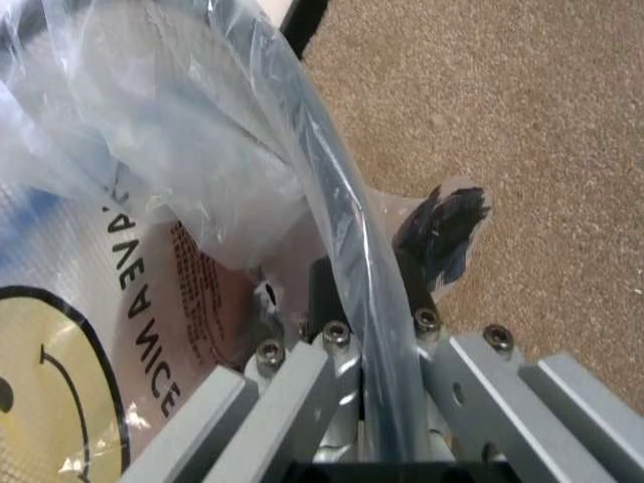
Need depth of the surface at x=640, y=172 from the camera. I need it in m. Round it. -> Estimated at 0.25 meters.
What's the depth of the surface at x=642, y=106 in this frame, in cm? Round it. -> Estimated at 26 centimeters.
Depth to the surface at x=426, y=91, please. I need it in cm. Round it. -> The depth is 36 centimeters.
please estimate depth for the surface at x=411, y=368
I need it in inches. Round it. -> Roughly 4 inches from the viewpoint.
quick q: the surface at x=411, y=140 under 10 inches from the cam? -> No
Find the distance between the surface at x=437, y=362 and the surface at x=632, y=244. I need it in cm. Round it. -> About 27 centimeters, straight-line.
